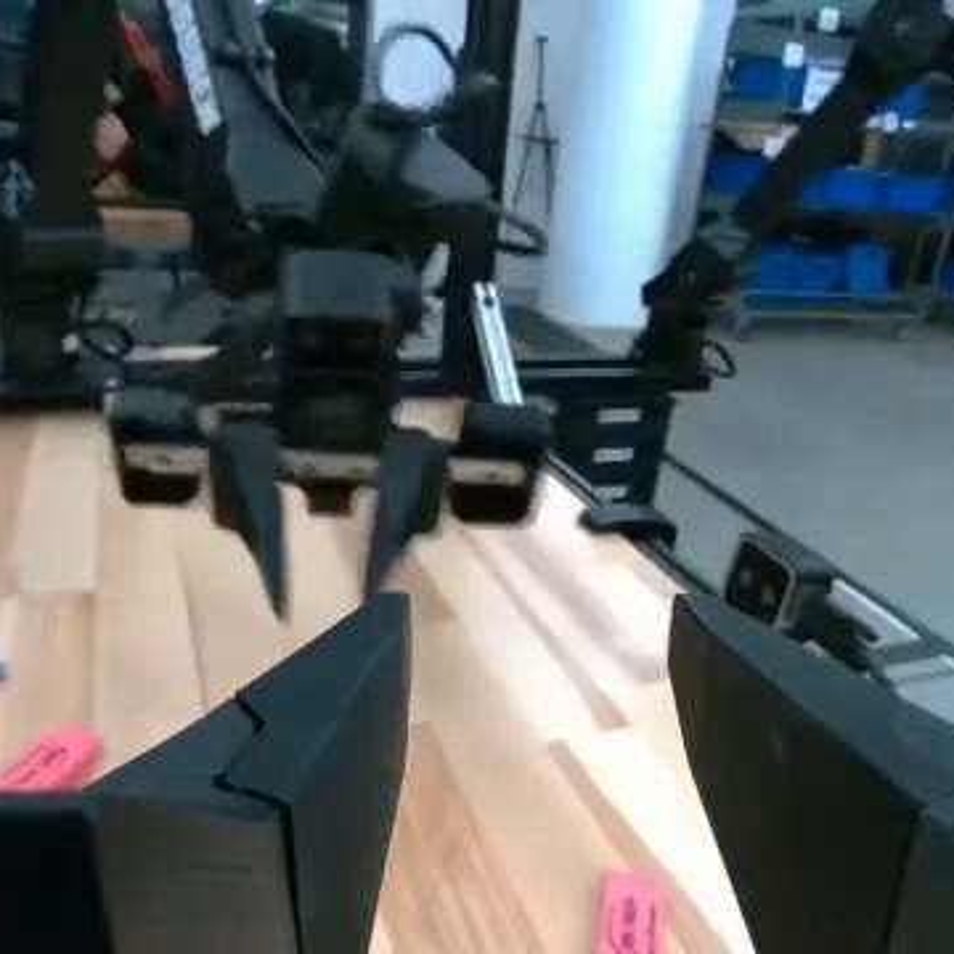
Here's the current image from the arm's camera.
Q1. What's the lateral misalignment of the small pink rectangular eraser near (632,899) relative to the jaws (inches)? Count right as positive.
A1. 1.7

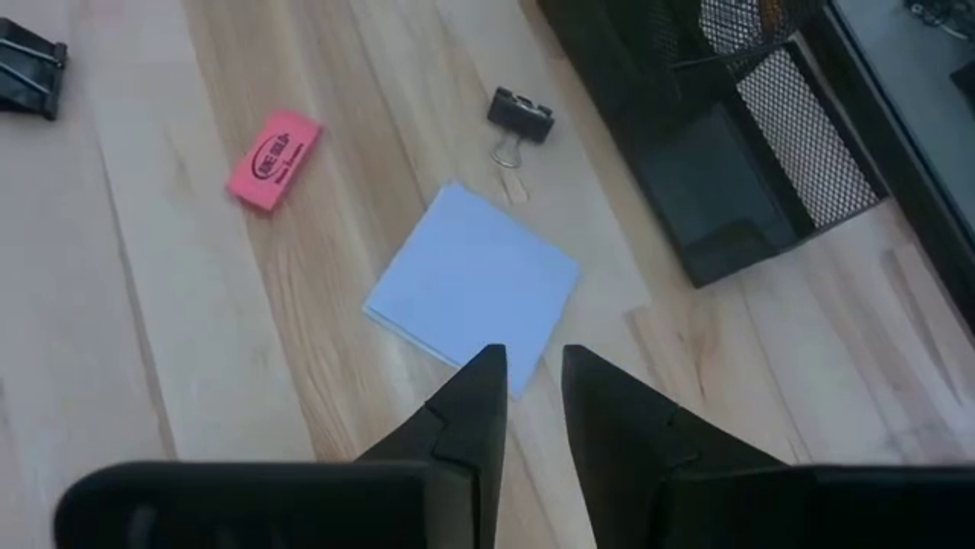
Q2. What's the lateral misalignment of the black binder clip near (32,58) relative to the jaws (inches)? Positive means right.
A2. -7.4

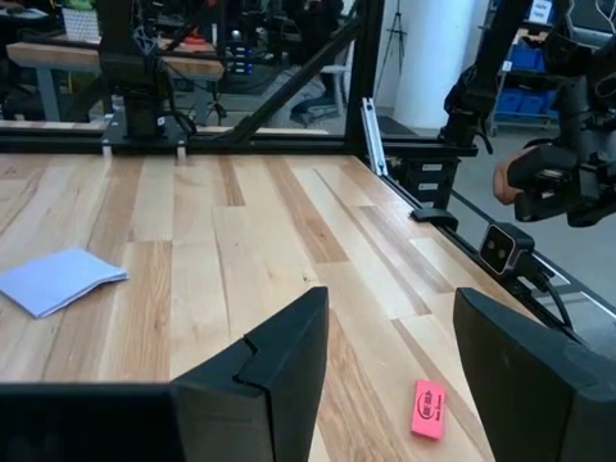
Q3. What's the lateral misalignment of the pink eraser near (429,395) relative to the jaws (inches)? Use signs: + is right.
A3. 1.5

